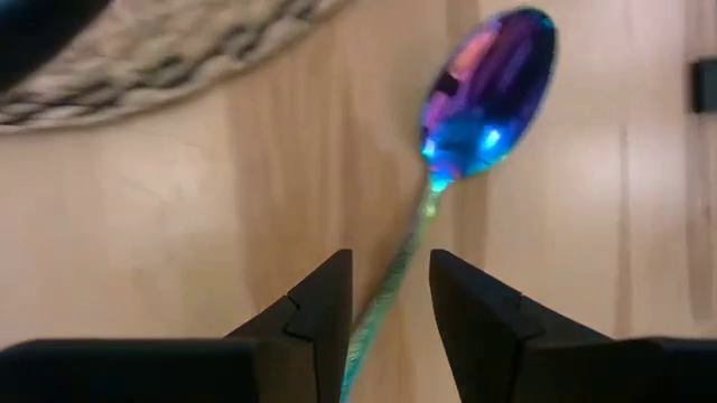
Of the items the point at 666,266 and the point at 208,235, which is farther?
the point at 666,266

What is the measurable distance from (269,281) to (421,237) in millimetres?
65

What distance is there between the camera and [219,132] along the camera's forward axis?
0.138m

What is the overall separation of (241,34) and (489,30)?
0.304 ft

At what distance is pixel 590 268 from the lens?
0.170 meters

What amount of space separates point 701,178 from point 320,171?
0.636ft

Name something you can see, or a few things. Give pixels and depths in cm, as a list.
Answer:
- handle [407,250]: 15.3 cm

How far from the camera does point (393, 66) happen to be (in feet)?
0.498

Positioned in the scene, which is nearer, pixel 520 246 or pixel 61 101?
pixel 61 101

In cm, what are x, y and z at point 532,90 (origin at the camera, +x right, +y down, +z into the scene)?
(6.3, -4.3, 13.3)

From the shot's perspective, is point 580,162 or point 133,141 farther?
point 580,162

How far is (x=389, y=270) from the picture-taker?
15.1 cm

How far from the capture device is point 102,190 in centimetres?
13.0

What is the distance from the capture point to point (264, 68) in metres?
0.141

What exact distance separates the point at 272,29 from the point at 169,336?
0.122 metres

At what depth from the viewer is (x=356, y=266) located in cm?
14.9

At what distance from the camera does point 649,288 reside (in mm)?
177

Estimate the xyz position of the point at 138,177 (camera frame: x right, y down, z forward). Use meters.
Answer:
(-0.082, -0.010, 0.132)
